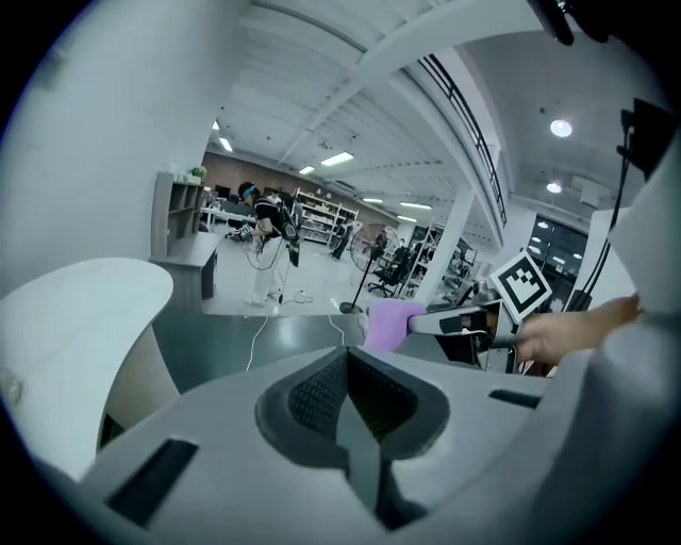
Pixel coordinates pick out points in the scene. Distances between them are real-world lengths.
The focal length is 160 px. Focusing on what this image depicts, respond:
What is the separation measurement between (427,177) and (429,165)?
59.2 centimetres

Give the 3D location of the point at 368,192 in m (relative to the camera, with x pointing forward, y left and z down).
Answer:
(5.043, -0.832, -2.584)

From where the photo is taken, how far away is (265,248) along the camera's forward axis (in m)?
1.667

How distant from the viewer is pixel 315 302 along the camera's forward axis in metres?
2.440

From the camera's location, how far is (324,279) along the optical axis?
11.090 feet

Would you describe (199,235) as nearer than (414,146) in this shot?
Yes

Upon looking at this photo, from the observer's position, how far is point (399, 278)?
362.1cm

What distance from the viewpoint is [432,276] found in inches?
107.95

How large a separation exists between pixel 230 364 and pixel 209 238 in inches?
54.19

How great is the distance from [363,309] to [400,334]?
8.469ft

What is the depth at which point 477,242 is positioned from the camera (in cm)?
502.1

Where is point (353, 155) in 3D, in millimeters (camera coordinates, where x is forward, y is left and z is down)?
(2564, -181, -2062)

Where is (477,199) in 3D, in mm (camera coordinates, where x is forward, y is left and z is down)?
(2498, -2649, -1384)

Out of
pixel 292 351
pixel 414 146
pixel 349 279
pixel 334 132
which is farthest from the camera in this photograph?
pixel 349 279

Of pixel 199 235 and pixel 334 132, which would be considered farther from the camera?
pixel 334 132

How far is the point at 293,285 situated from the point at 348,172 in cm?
359.4

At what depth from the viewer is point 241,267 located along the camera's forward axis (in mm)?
2603

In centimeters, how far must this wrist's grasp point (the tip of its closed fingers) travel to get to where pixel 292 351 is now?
123.7

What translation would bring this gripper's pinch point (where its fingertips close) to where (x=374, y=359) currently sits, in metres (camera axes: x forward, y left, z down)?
(-0.022, -0.010, 0.001)

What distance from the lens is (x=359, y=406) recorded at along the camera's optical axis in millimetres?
89

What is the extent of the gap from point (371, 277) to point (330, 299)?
2.115 meters

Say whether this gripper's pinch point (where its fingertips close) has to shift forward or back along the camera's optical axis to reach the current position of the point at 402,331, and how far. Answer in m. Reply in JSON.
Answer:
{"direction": "forward", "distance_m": 0.106}

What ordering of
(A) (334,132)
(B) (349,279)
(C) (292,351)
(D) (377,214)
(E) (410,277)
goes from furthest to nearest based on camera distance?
1. (D) (377,214)
2. (B) (349,279)
3. (E) (410,277)
4. (A) (334,132)
5. (C) (292,351)

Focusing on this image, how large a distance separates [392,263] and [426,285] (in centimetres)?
100.3

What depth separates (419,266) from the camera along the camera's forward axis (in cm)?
345.1

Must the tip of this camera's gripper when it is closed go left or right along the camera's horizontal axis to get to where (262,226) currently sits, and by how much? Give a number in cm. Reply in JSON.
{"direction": "left", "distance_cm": 81.2}

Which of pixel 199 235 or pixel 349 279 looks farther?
pixel 349 279
